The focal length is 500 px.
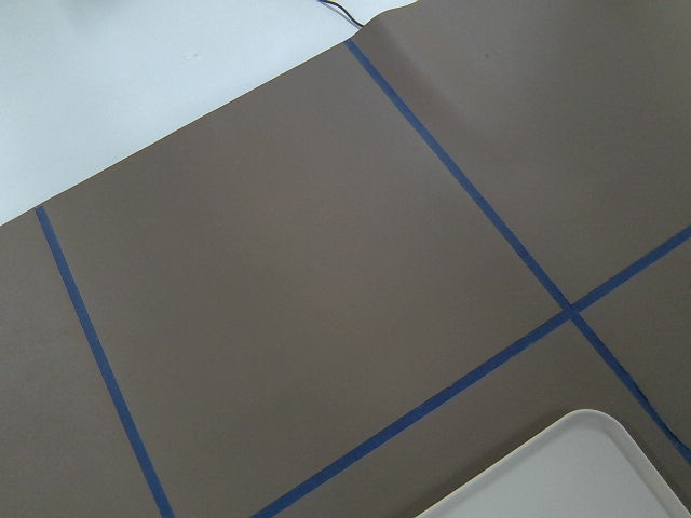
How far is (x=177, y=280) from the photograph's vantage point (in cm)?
50.8

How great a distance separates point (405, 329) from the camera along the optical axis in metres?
0.47

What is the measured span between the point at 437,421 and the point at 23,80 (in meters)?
0.77

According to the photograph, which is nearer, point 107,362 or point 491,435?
point 491,435

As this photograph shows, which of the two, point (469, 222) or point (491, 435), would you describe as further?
point (469, 222)

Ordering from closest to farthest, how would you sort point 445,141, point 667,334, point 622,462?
point 622,462
point 667,334
point 445,141

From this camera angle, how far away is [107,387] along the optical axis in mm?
474

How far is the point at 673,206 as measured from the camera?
49.6 cm

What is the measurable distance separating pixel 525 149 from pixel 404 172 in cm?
13.0

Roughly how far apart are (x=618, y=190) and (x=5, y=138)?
31.34 inches

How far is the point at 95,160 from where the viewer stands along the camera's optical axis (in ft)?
2.25

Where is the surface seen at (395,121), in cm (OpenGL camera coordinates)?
(5.5, 15.6, -55.5)

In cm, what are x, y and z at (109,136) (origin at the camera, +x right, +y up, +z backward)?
(-33.0, 17.5, -70.1)

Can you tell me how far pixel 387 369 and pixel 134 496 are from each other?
0.25 metres

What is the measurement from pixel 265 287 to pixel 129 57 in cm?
48.6

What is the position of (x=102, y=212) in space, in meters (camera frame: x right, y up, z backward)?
(-0.263, 0.054, -0.542)

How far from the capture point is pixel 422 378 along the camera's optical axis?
1.497ft

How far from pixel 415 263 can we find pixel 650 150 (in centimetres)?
27.6

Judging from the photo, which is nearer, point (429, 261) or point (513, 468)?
point (513, 468)

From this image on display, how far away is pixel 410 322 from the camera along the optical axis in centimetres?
47.5

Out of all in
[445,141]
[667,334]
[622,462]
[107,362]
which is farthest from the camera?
[445,141]

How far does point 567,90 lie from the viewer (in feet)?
1.82

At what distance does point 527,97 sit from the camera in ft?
1.82
